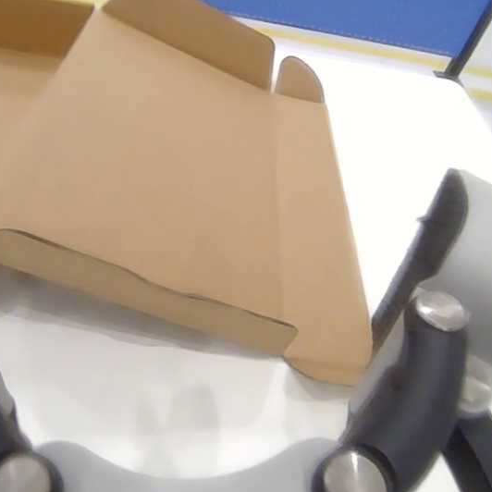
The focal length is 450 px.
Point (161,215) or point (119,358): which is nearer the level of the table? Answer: Point (119,358).
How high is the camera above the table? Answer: 275 mm.
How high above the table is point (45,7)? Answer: 58 mm.
